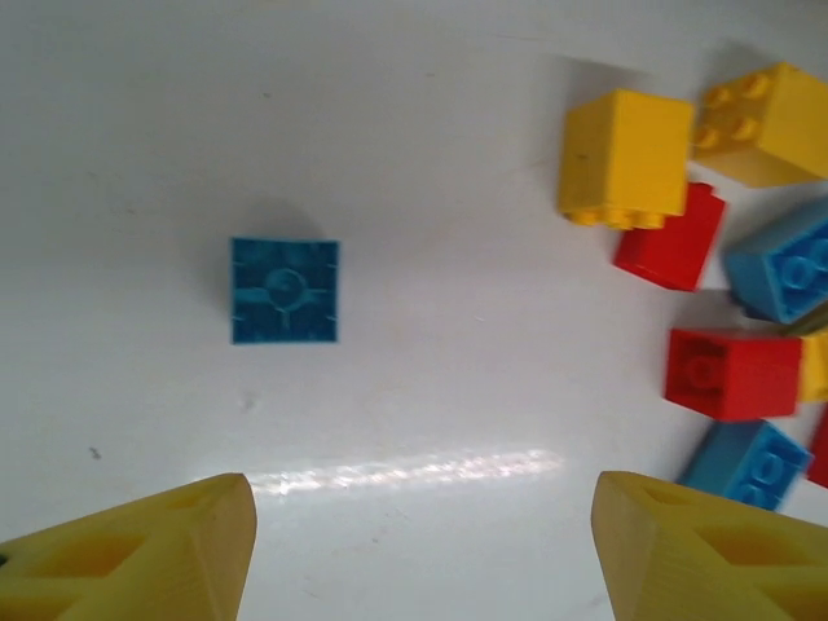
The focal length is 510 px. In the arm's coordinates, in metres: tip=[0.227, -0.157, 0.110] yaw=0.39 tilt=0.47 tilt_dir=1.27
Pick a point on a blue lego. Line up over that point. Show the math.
Blue lego: at (282, 281)
Going straight down, the gripper lands at: (341, 385)
Offset right in the image ≈ -0.020 m
Offset up in the image ≈ 0.038 m
Image right, in the arm's axes = (cos(yaw), sin(yaw)) = (cos(0.39), sin(0.39)) = (0.925, 0.380)
Image up, in the arm's axes = (-sin(yaw), cos(yaw)) = (-0.380, 0.925)
Move = offset right × image right + offset up × image up = -0.020 × (0.925, 0.380) + 0.038 × (-0.380, 0.925) = (-0.033, 0.028) m
Target = tip + move = (0.227, -0.157) + (-0.033, 0.028) = (0.194, -0.129) m
Length of the move = √((-0.033)² + 0.028²) = 0.043 m
Lined up before moving (within 0.02 m)? 0.043 ≥ 0.02, so no
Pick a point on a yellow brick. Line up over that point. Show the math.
Yellow brick: at (625, 139)
Going straight down, the gripper lands at: (341, 385)
Offset right in the image ≈ 0.090 m
Offset up in the image ≈ 0.083 m
Image right, in the arm's axes = (cos(yaw), sin(yaw)) = (cos(0.39), sin(0.39)) = (0.925, 0.380)
Image up, in the arm's axes = (-sin(yaw), cos(yaw)) = (-0.380, 0.925)
Move = offset right × image right + offset up × image up = 0.090 × (0.925, 0.380) + 0.083 × (-0.380, 0.925) = (0.052, 0.111) m
Target = tip + move = (0.227, -0.157) + (0.052, 0.111) = (0.279, -0.046) m
Length of the move = √(0.052² + 0.111²) = 0.123 m
Lined up before moving (within 0.02 m)? 0.123 ≥ 0.02, so no
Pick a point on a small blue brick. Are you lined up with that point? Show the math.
Small blue brick: at (778, 265)
Going straight down, the gripper lands at: (341, 385)
Offset right in the image ≈ 0.176 m
Offset up in the image ≈ 0.040 m
Image right, in the arm's axes = (cos(yaw), sin(yaw)) = (cos(0.39), sin(0.39)) = (0.925, 0.380)
Image up, in the arm's axes = (-sin(yaw), cos(yaw)) = (-0.380, 0.925)
Move = offset right × image right + offset up × image up = 0.176 × (0.925, 0.380) + 0.040 × (-0.380, 0.925) = (0.148, 0.104) m
Target = tip + move = (0.227, -0.157) + (0.148, 0.104) = (0.375, -0.053) m
Length of the move = √(0.148² + 0.104²) = 0.181 m
Lined up (within 0.02 m)? 0.181 ≥ 0.02, so no
